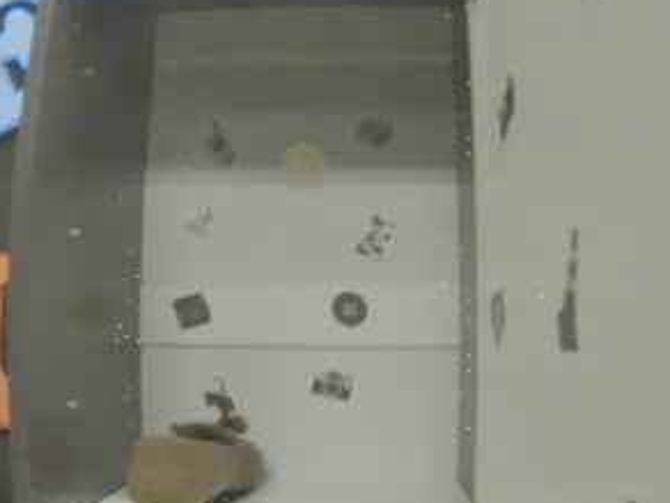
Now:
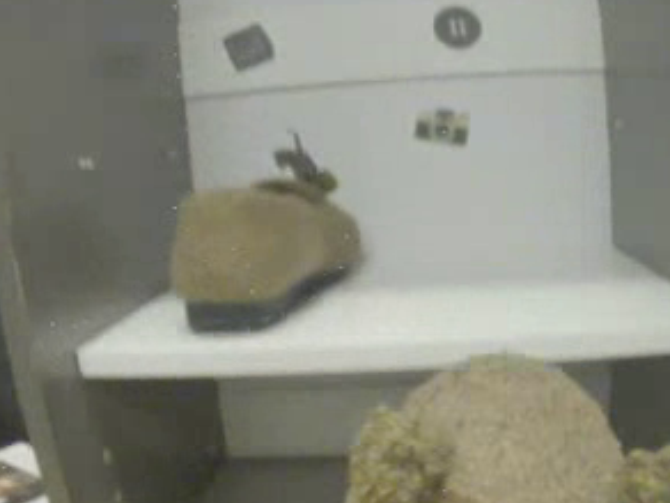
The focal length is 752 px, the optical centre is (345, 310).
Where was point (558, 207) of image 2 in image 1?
[413, 451]
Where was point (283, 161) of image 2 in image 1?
[211, 401]
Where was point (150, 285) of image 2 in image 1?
[110, 485]
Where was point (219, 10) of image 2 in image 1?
[171, 278]
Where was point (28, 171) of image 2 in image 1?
[36, 409]
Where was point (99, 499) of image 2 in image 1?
out of view
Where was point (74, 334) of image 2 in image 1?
out of view
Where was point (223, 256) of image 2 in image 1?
[159, 477]
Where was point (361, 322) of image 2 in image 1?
out of view
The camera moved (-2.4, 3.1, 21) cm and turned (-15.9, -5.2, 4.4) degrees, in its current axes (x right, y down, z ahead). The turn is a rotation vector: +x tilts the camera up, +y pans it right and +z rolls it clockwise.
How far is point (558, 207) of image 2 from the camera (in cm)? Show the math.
Match in image 1: (413, 451)
Lens distortion: too large to triangulate
Estimated depth ≈ 59.5 cm
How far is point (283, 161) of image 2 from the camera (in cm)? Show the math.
Match in image 1: (211, 401)
Lens distortion: too large to triangulate
Estimated depth ≈ 61.3 cm
